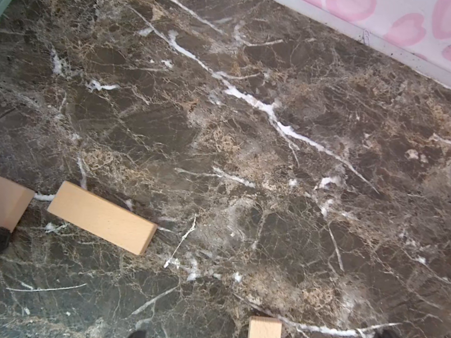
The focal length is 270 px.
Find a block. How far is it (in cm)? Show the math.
Position in the image: (76, 205)
Endpoints: (55, 195), (149, 241)
Span in the image = √((149 − 55)² + (241 − 195)²) = 105 px
Real span ≈ 9.2 cm
Depth = focal length × real span ÷ span in the image = 270 × 9.2 ÷ 105 = 23.7 cm
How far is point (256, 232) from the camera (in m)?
0.273
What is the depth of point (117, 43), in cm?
28.5
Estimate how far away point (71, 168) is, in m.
0.260
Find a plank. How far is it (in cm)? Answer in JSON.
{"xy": [2, 205], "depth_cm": 23.1}
